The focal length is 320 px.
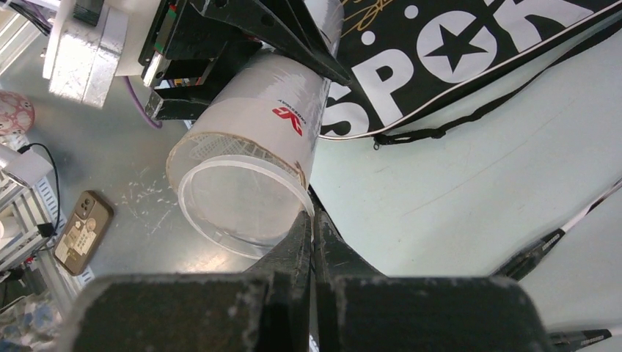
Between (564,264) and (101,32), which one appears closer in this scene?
(101,32)

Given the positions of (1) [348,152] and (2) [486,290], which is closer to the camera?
(2) [486,290]

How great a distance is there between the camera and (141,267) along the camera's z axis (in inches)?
22.84

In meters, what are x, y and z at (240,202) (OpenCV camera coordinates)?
(-0.035, 0.013, 0.153)

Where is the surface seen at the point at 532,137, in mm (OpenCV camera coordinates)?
(286, -51, 409)

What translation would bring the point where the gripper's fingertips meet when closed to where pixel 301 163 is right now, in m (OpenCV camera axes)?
(-0.005, -0.024, 0.004)

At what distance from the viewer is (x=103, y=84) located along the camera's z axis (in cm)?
15.3

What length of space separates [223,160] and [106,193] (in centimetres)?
59.0

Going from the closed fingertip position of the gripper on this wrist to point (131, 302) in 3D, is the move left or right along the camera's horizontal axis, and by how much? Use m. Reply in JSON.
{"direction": "left", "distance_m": 0.017}

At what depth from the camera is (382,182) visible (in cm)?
46.3

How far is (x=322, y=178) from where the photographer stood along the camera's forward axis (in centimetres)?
48.8

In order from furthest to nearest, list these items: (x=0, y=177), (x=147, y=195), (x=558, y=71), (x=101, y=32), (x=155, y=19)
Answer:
(x=0, y=177) > (x=147, y=195) > (x=558, y=71) > (x=155, y=19) > (x=101, y=32)

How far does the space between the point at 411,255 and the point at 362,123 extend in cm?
20.3

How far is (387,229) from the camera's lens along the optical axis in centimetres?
46.3

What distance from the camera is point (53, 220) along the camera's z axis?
25.23 inches

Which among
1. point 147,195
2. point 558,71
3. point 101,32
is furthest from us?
point 147,195

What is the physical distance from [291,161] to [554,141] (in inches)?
16.21

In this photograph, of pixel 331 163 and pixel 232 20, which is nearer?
pixel 232 20

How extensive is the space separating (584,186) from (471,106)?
6.74 inches

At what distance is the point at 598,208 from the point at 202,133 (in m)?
0.481

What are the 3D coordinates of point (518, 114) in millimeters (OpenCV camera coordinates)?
(270, -83, 413)

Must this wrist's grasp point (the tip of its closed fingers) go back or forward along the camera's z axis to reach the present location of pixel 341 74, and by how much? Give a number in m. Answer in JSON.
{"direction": "forward", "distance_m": 0.093}

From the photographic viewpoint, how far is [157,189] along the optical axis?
1.861 feet

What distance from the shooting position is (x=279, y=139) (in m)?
0.150

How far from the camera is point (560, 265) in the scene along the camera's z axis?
1.326 ft

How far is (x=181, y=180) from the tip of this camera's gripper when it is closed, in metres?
0.066

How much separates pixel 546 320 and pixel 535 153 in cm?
21.9
